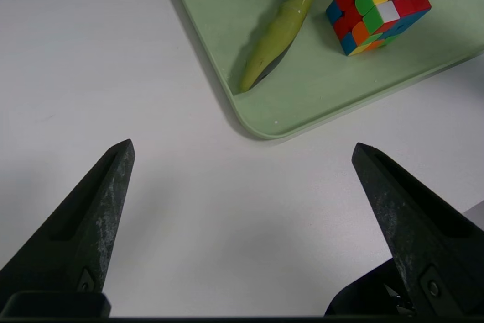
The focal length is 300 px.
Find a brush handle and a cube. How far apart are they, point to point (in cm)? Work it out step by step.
Brush handle: at (274, 38), depth ≈ 25.8 cm
Cube: at (377, 18), depth ≈ 25.1 cm
Gap across the image ≈ 8.9 cm
Depth gap = 25.8 - 25.1 = 0.7 cm
Straight-line distance = √(gap across the image² + depth gap²) = √(8.9² + 0.7²) = 8.9 cm
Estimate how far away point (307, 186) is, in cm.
27.0
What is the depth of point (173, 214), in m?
0.245
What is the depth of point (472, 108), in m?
0.321
